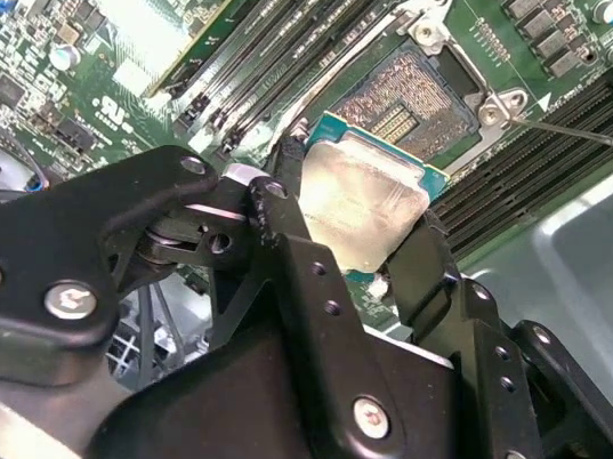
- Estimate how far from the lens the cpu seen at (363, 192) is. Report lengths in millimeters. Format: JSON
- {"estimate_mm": 140}
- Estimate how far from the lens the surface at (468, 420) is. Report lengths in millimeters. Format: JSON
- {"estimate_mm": 75}
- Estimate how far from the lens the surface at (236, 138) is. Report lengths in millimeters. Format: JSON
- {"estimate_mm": 208}
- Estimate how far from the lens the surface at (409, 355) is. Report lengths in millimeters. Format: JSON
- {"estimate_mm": 87}
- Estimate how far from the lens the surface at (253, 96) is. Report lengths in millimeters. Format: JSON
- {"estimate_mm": 198}
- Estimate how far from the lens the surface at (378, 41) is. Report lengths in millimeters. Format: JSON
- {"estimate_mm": 183}
